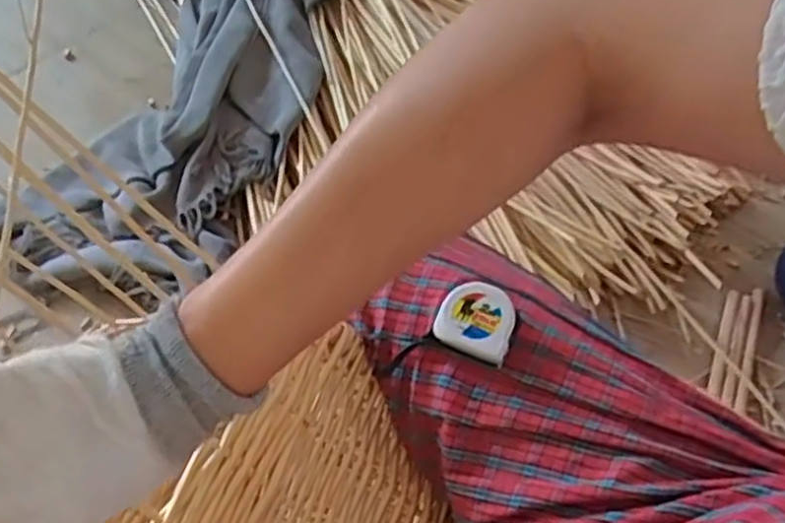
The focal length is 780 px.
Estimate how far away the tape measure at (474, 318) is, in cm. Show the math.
Edge pixels: (440, 305), (512, 334)
Actual span ≈ 5.6 cm
Span in pixels = √((512 - 440)² + (334 - 305)²) = 78 px
Depth = focal length × actual span / span in pixels = 780 × 5.6 / 78 = 56.0 cm
